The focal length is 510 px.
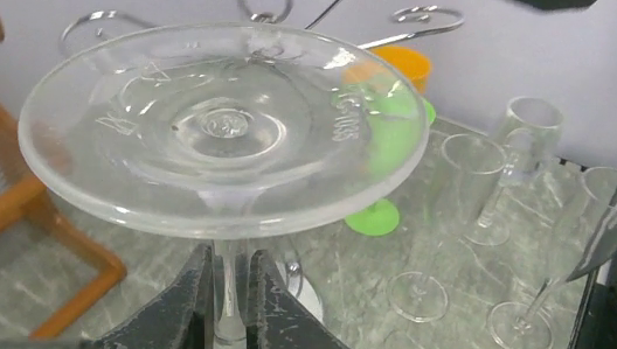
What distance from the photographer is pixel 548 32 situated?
0.754 metres

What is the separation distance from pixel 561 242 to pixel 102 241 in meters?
0.576

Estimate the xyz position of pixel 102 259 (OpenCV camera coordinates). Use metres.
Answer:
(-0.235, 0.097, 0.549)

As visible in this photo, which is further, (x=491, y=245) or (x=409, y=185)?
(x=409, y=185)

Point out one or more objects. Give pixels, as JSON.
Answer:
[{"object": "wine glass", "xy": [222, 126]}, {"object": "green disc", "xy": [374, 217]}]

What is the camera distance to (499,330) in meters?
0.556

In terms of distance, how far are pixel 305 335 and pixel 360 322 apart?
0.489 m

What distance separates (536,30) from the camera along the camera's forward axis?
0.762 meters

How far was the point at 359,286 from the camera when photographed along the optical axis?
584mm

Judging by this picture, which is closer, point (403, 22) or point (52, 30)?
point (52, 30)

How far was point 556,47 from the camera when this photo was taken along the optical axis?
76.1 cm

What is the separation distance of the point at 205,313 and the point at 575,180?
2.542 ft

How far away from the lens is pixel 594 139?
0.805 meters

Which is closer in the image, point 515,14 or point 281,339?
point 281,339

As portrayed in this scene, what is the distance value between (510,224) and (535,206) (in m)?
0.060

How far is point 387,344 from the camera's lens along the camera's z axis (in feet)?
1.742

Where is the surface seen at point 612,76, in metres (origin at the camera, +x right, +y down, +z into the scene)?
(0.420, -0.135, 0.746)

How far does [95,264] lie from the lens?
0.564 m
